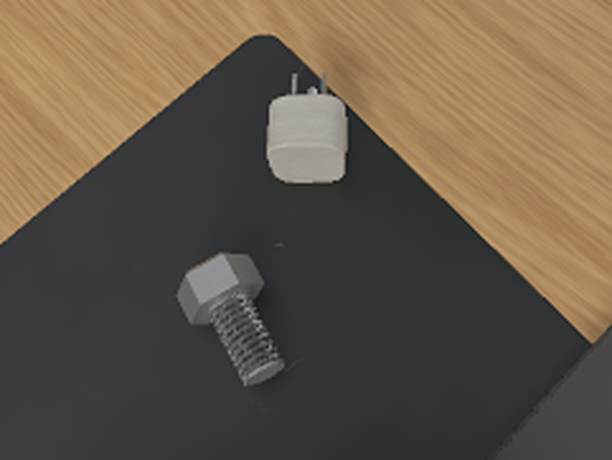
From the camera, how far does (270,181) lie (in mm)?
367

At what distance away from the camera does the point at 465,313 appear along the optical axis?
33.6 centimetres

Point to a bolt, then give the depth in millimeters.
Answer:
[232, 313], 320 millimeters

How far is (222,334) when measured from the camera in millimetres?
322

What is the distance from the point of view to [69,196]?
1.235ft

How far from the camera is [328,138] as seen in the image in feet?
1.085

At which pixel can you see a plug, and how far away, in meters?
(308, 135), 0.331 meters
